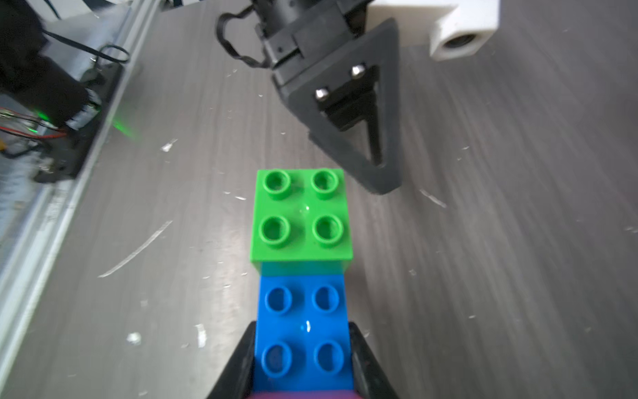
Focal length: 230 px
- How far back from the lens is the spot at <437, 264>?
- roughly 0.17 m
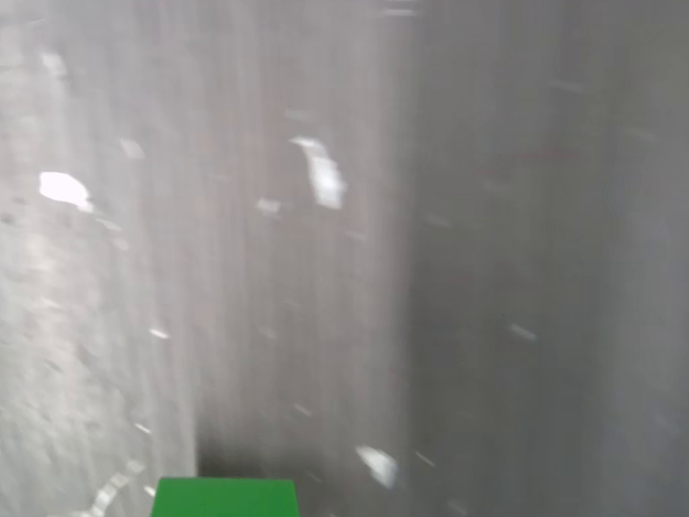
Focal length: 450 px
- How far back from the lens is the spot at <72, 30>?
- roughly 0.09 m
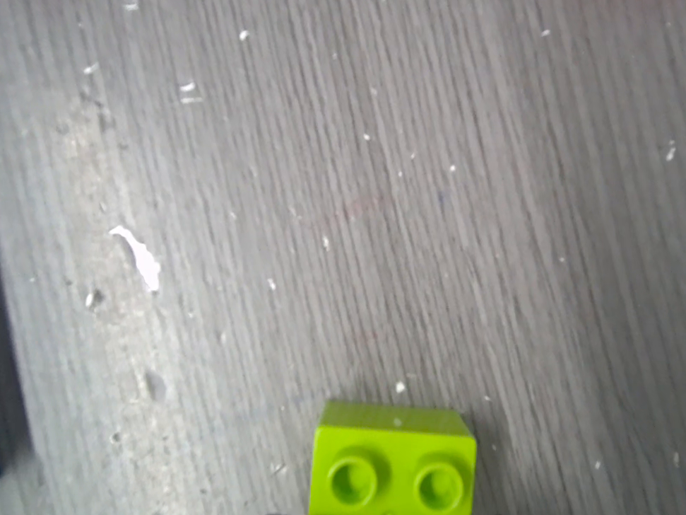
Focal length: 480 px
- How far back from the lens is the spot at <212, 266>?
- roughly 0.11 m
